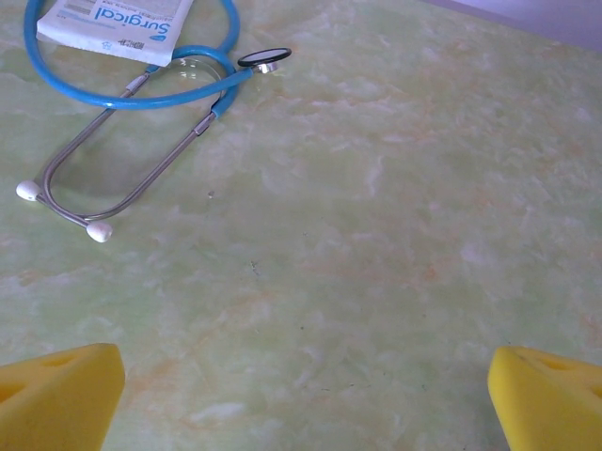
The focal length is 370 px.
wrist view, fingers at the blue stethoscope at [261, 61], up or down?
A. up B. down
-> A. up
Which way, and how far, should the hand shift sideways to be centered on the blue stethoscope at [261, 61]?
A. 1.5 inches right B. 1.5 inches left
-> B. 1.5 inches left
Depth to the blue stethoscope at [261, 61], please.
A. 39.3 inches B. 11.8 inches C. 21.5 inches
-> B. 11.8 inches
